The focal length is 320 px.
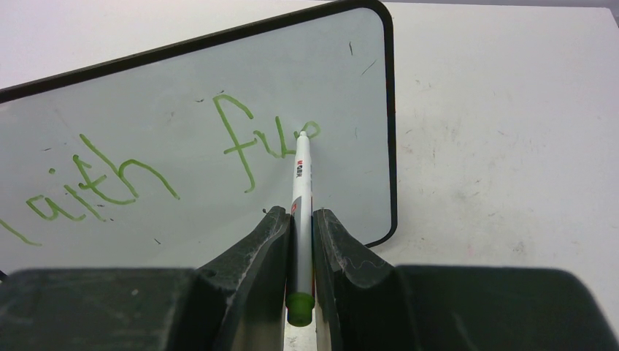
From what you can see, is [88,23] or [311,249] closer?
[311,249]

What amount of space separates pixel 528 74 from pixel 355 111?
337mm

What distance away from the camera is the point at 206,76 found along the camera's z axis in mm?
171

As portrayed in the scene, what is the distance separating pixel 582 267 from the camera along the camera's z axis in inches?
11.54

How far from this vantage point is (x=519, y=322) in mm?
29

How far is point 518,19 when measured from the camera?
454 millimetres

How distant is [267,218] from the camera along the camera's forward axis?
0.401 feet

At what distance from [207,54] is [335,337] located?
15.1 centimetres

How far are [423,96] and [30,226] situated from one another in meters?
0.406

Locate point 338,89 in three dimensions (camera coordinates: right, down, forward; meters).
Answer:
(0.019, -0.052, 0.193)

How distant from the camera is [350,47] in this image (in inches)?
7.07

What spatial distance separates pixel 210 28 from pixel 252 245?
49.6 cm

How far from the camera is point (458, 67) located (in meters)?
0.419

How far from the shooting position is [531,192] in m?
0.331

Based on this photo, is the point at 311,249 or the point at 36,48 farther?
the point at 36,48

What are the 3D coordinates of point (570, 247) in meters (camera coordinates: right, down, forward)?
(0.254, 0.070, 0.302)

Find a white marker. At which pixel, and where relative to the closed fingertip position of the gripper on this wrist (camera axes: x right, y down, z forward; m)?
(301,190), offset (0.000, -0.011, 0.007)

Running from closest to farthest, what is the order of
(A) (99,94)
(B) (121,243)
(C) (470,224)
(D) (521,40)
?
(A) (99,94) < (B) (121,243) < (C) (470,224) < (D) (521,40)
